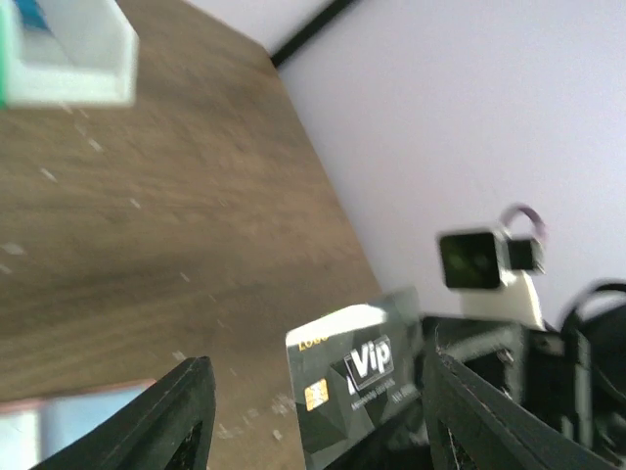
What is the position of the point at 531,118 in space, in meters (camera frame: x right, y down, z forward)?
(0.365, -0.203, 0.645)

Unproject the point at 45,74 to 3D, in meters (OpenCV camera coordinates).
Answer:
(-0.215, -0.129, 0.299)

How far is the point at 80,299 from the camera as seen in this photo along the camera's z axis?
11.34 inches

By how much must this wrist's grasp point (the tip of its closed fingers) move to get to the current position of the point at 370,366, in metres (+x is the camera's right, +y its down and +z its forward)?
(0.022, 0.020, 0.068)

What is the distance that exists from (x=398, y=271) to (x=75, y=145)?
0.59 metres

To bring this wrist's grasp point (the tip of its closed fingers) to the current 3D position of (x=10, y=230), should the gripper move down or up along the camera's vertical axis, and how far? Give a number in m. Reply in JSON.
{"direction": "up", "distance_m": 0.040}

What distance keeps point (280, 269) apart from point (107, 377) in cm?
26.0

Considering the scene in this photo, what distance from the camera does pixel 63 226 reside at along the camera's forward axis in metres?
0.30

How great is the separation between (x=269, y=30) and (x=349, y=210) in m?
0.41

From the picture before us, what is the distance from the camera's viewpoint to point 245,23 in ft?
2.47

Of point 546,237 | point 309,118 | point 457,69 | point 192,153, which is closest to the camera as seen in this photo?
point 192,153

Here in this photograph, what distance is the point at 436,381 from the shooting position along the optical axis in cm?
8.2

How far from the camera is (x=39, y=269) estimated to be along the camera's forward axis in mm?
274

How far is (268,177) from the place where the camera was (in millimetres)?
591

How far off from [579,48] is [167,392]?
76.9cm

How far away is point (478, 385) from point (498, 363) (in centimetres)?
16.7

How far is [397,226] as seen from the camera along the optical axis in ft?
2.52

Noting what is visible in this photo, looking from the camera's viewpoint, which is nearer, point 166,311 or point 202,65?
point 166,311

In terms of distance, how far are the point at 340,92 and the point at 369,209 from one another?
257 mm

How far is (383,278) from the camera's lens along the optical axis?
78.7 cm

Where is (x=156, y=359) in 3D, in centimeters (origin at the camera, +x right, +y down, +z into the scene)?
(-13.3, 10.0, 31.4)

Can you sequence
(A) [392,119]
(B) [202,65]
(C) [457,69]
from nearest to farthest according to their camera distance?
(B) [202,65] → (C) [457,69] → (A) [392,119]

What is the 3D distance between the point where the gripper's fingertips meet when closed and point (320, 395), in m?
0.05

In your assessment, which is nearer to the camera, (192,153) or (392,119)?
(192,153)

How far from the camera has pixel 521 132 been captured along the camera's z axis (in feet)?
2.15

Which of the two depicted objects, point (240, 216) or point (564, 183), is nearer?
point (240, 216)

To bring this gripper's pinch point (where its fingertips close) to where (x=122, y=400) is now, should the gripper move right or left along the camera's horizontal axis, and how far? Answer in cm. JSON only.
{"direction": "left", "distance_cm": 13.8}
